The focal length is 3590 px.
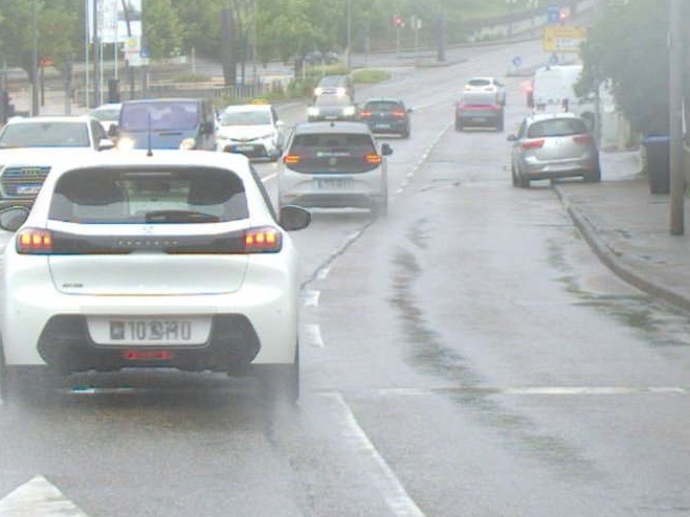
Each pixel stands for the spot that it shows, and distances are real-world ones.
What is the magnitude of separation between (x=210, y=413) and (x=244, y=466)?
125 inches

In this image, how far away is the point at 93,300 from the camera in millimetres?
19090

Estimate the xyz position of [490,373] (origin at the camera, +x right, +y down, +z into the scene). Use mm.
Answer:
(907, 714, 22516)

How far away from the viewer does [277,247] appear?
1916 centimetres

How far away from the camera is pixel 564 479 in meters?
15.7

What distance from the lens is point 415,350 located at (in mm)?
25011

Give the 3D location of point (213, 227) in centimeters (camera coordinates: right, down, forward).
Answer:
(-71, -16, 1916)

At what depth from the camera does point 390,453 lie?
16783 millimetres

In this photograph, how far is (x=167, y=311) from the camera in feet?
62.3

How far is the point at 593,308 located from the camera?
30872mm

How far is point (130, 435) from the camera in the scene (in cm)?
1846

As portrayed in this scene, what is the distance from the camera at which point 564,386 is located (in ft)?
71.5

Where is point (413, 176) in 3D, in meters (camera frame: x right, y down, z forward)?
(1.07, -1.29, 56.60)
